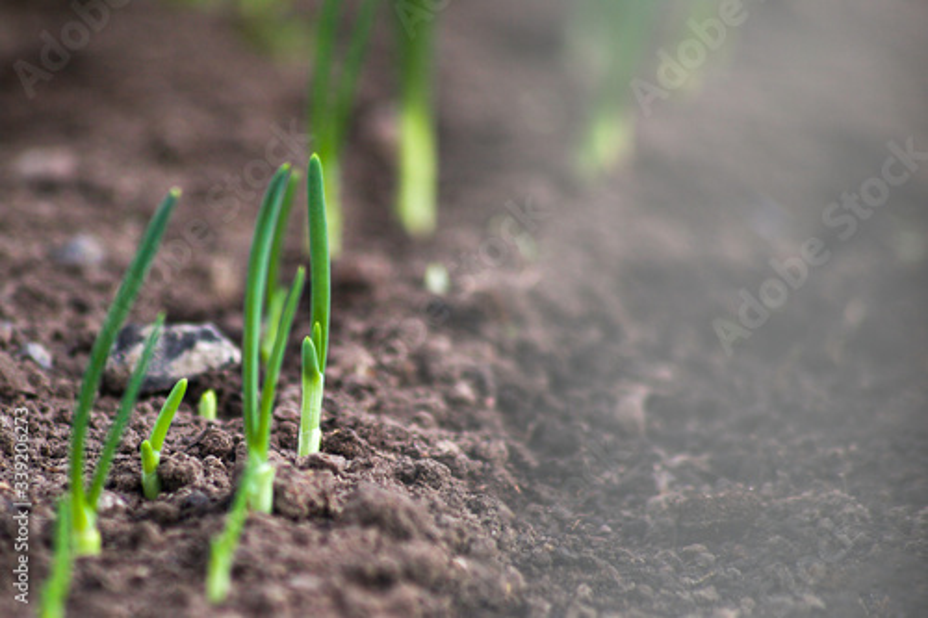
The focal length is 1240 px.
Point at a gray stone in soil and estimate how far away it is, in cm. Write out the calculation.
Pixel: (169, 355)
Endpoints: (106, 364), (236, 347)
Span in the image = sqrt((236 - 106)^2 + (364 - 347)^2) = 131 px
Actual span: about 4.4 cm
Distance = focal length * actual span / span in the image = 1240 * 4.4 / 131 = 41.6 cm
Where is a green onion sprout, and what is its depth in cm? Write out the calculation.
Pixel: (93, 383)
Endpoints: (75, 550), (175, 190)
Span in the image = sqrt((175 - 75)^2 + (550 - 190)^2) = 374 px
Actual span: about 9.5 cm
Distance = focal length * actual span / span in the image = 1240 * 9.5 / 374 = 31.5 cm
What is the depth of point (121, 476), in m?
0.360
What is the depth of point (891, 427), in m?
0.436
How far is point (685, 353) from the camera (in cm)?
49.7
